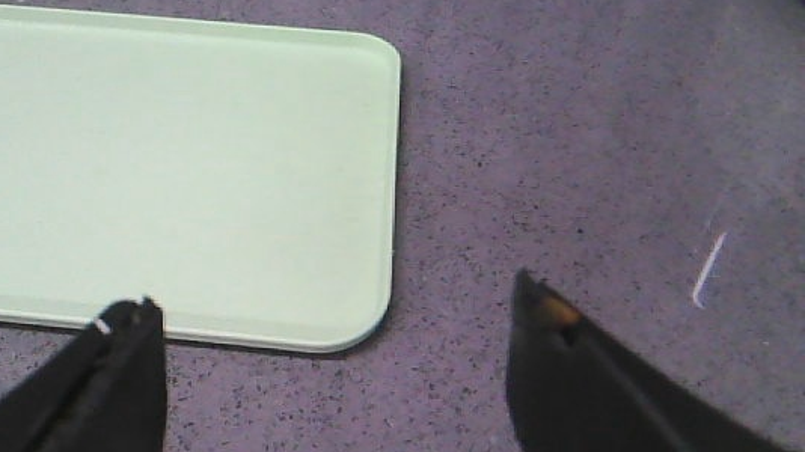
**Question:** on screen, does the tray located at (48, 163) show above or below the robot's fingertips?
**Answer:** Above.

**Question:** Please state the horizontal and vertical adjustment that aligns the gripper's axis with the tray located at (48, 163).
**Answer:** Left: 16.2 cm, down: 9.2 cm.

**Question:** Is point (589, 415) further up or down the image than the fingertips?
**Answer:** Down.

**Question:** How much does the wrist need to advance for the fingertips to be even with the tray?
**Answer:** ~30.5 cm.

